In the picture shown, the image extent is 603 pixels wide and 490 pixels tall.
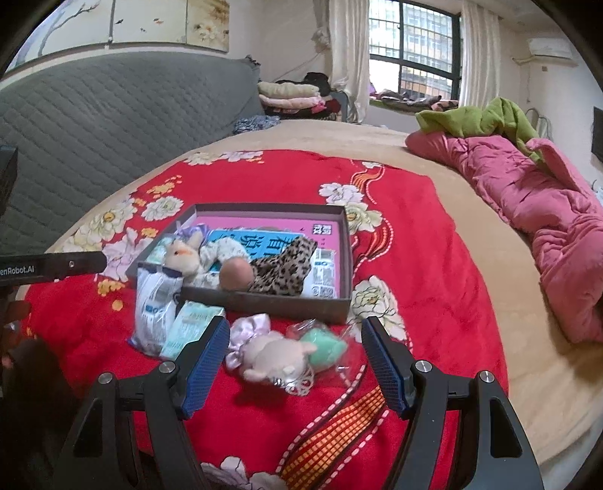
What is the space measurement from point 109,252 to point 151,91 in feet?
2.50

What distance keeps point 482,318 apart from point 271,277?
0.930ft

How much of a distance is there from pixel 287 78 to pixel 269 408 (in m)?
2.87

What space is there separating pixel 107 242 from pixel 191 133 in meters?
0.80

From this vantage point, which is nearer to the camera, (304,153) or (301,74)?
(304,153)

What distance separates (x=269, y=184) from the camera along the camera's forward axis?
0.54 metres

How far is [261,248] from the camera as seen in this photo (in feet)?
1.14

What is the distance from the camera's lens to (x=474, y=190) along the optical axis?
621mm

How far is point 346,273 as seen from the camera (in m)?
0.28

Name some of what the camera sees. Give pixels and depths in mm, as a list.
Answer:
- small plush (274, 357): 162 mm
- red blanket (433, 282): 289 mm
- box (264, 302): 235 mm

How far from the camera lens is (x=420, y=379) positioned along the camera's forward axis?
0.215 ft

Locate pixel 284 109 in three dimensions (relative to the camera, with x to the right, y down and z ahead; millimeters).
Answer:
(-108, -1222, 1635)

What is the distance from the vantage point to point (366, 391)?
0.579ft

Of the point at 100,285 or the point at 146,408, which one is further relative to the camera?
the point at 100,285

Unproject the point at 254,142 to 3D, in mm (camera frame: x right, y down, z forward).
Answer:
(-194, -526, 949)

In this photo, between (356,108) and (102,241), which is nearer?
(102,241)

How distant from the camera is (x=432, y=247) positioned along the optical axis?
34.7 centimetres

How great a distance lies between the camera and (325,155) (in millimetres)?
768
